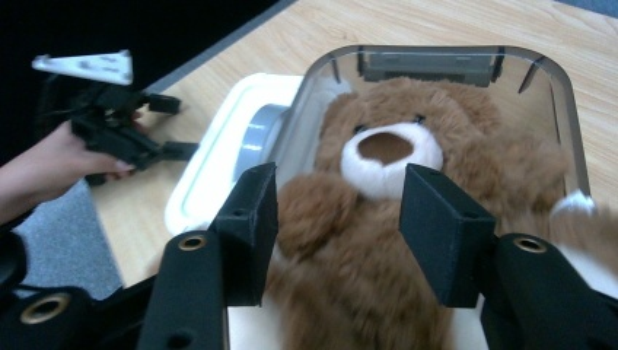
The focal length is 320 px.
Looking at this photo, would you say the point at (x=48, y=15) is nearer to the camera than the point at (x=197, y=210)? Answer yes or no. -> No
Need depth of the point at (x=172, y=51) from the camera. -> 127.7 cm
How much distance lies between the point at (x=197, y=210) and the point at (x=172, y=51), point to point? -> 115.3 cm
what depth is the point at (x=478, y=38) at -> 39.1 cm
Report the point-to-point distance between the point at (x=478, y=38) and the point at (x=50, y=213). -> 154.2 cm
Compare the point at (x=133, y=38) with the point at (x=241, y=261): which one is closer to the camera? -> The point at (x=241, y=261)
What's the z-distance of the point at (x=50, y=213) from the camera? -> 125.0 cm
